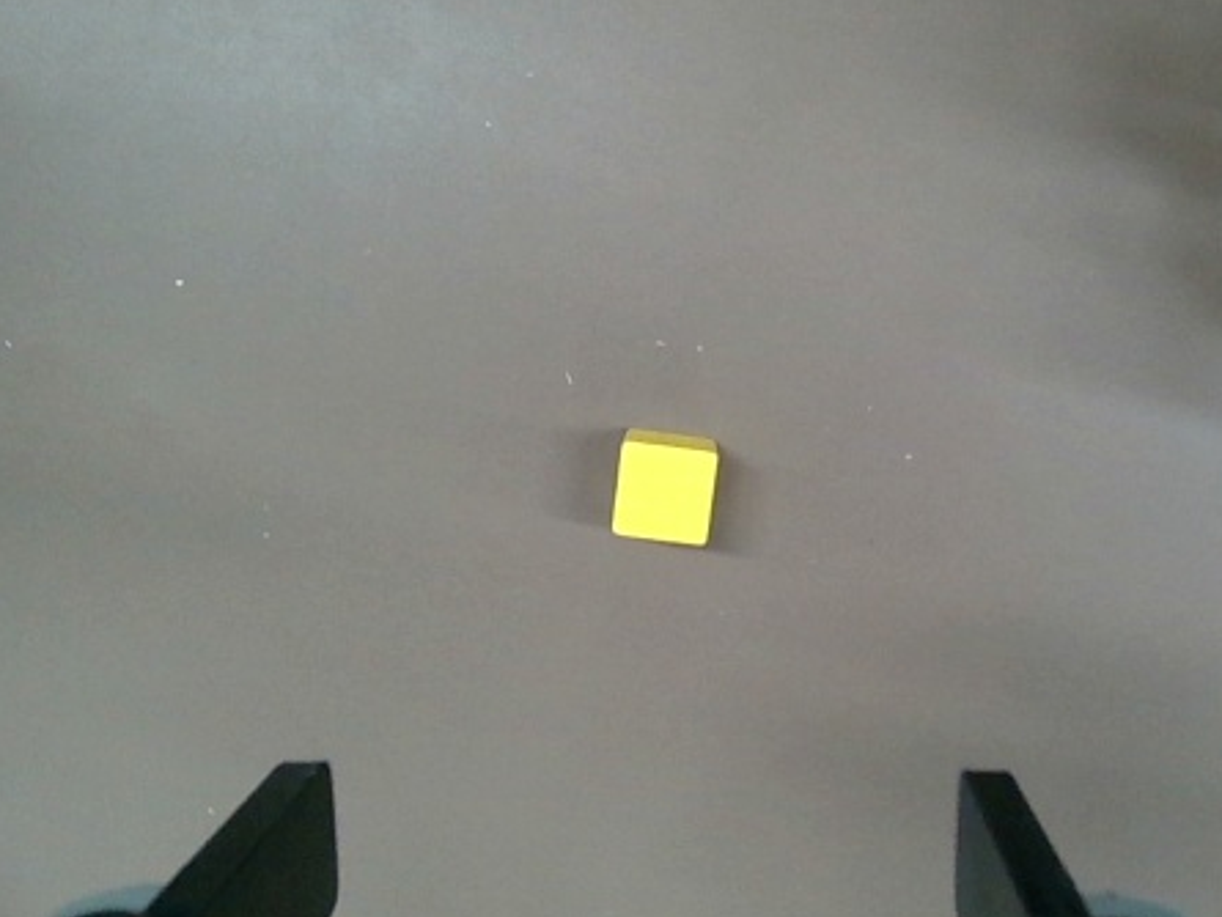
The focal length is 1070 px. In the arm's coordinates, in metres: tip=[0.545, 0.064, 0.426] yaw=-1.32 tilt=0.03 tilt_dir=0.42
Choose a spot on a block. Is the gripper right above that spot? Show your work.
Block: pixel (668, 492)
Where the gripper would land: (701, 459)
Offset right in the picture: about -0.017 m
Offset up in the picture: about -0.016 m
Picture right, in the arm's axes = (cos(yaw), sin(yaw)) = (cos(-1.32), sin(-1.32)) = (0.248, -0.969)
Picture up, in the arm's axes = (-sin(yaw), cos(yaw)) = (0.969, 0.248)
Move = offset right * picture right + offset up * picture up = -0.017 * (0.248, -0.969) + (-0.016) * (0.969, 0.248) = (-0.020, 0.013) m
Target = tip + move = (0.545, 0.064) + (-0.020, 0.013) = (0.525, 0.077) m
Length of the move = sqrt((-0.020)^2 + 0.013^2) = 0.024 m
Lined up (within 0.02 m)? 0.024 >= 0.02, so no
